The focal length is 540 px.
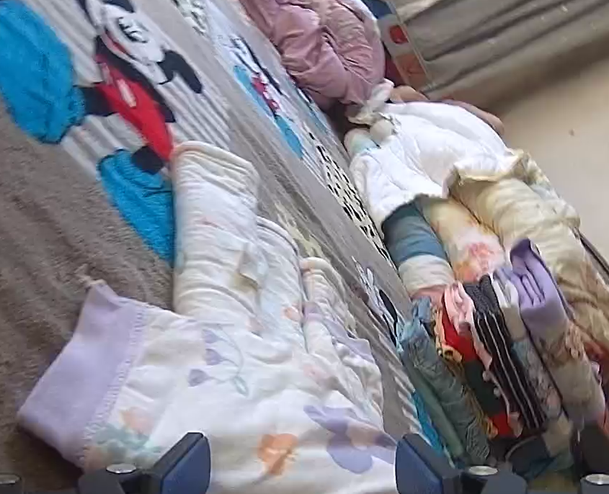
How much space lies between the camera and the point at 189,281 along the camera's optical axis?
0.263m

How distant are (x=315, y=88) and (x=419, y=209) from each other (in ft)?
1.628

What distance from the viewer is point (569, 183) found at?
70.36 inches

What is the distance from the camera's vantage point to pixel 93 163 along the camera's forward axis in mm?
264

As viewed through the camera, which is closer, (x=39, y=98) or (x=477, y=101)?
(x=39, y=98)

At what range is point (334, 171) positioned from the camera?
3.574 ft

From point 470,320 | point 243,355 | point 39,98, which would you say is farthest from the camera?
point 470,320

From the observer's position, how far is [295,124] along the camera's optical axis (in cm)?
96.3

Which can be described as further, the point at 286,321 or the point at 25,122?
the point at 286,321

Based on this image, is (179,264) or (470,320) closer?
(179,264)

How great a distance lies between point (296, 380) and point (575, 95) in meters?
2.238

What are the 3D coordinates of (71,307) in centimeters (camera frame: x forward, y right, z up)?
(19.5, -9.0, -2.1)

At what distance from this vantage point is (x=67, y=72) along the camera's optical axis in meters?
0.289

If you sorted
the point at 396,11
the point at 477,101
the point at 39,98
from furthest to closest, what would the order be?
1. the point at 477,101
2. the point at 396,11
3. the point at 39,98

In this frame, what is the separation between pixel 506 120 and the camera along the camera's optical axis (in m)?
2.116

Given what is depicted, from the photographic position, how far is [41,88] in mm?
251

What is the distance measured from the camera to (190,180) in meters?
0.327

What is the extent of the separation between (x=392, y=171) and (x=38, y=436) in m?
1.220

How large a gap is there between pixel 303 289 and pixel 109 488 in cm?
33.5

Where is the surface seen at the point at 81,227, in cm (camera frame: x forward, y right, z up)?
(22.5, -9.8, 1.1)

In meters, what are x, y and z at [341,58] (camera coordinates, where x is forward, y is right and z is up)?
(1.560, 0.109, 0.573)

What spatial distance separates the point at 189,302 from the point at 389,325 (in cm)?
54.5

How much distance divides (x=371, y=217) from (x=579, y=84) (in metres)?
1.467
